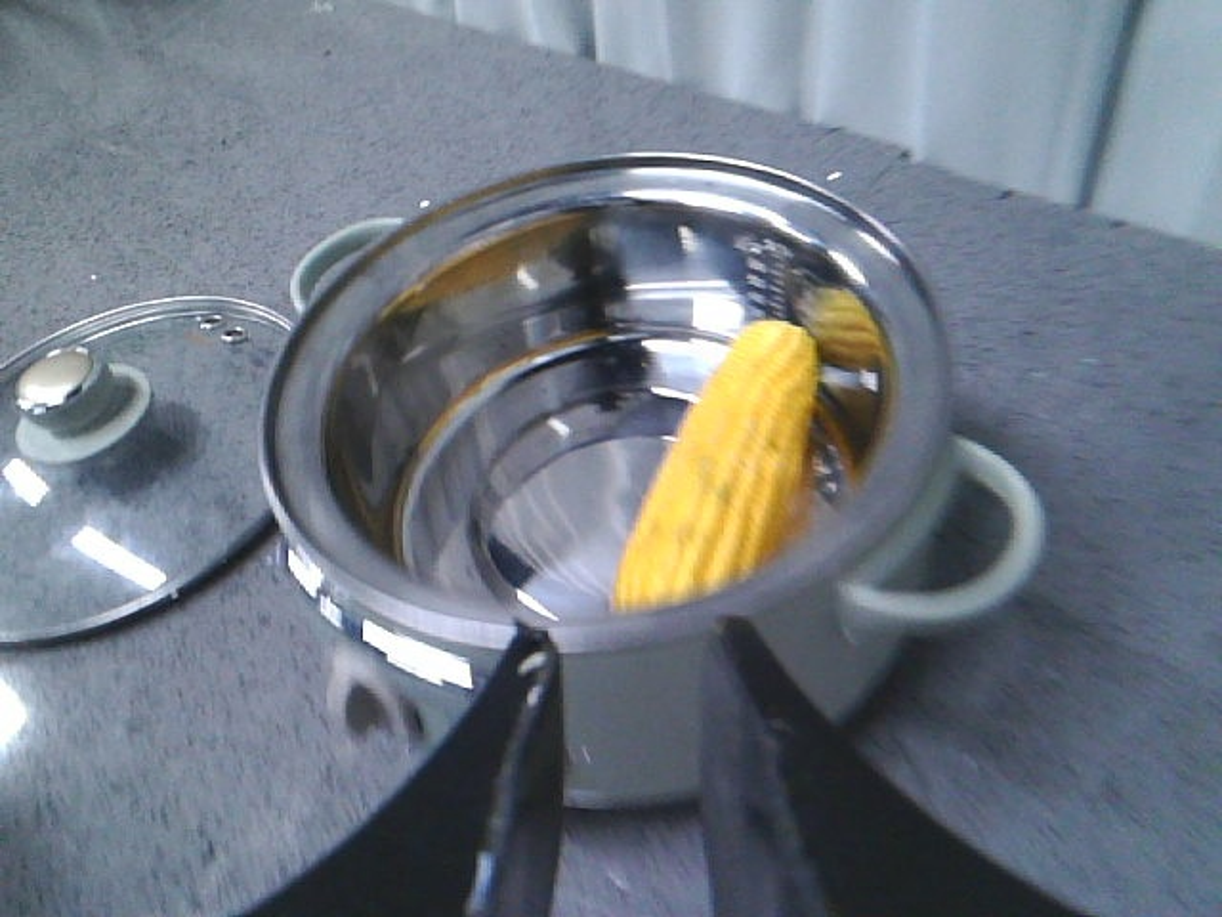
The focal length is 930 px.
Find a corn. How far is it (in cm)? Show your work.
Pixel: (728, 488)
Opposite edges: (670, 450), (794, 510)
Size in pixels = sqrt((794 - 670)^2 + (510 - 450)^2) = 138 px
Real size ≈ 5.0 cm
Depth = focal length * real size / size in pixels = 930 * 5.0 / 138 = 33.7 cm
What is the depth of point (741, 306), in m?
0.402
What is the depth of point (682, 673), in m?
0.263
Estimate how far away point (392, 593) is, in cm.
27.0
